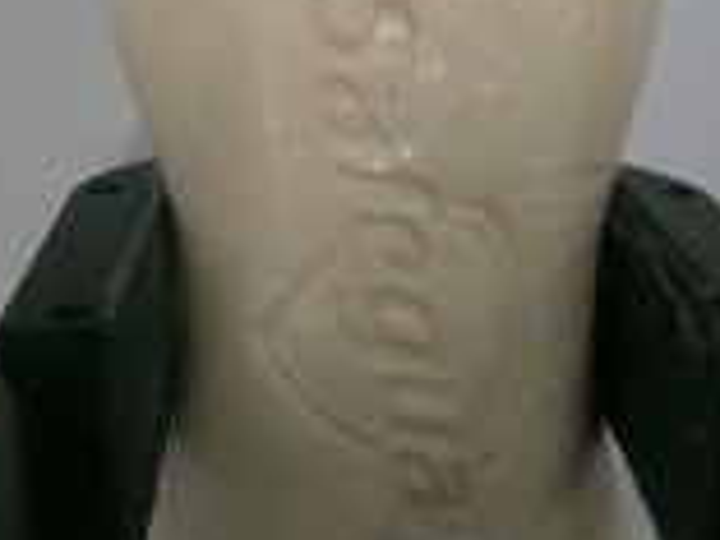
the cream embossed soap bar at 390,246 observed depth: 0.085 metres
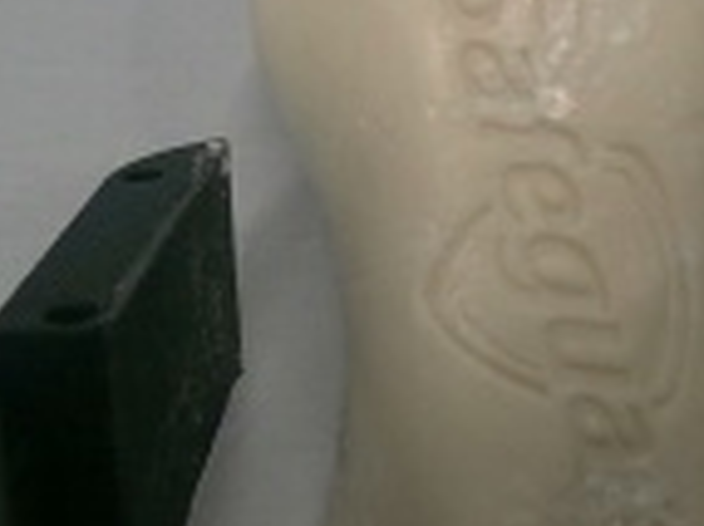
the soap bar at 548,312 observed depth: 0.093 metres
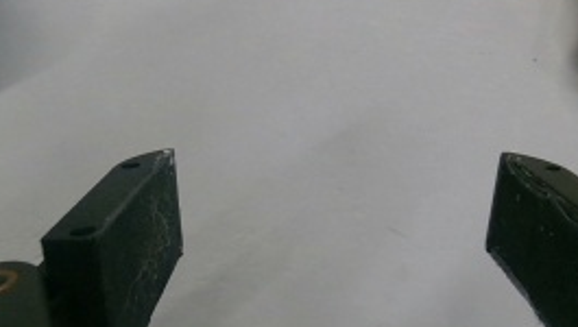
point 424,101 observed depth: 0.182 metres
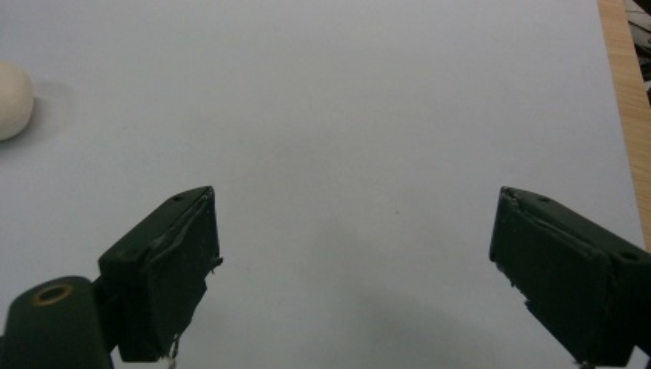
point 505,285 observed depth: 0.152 metres
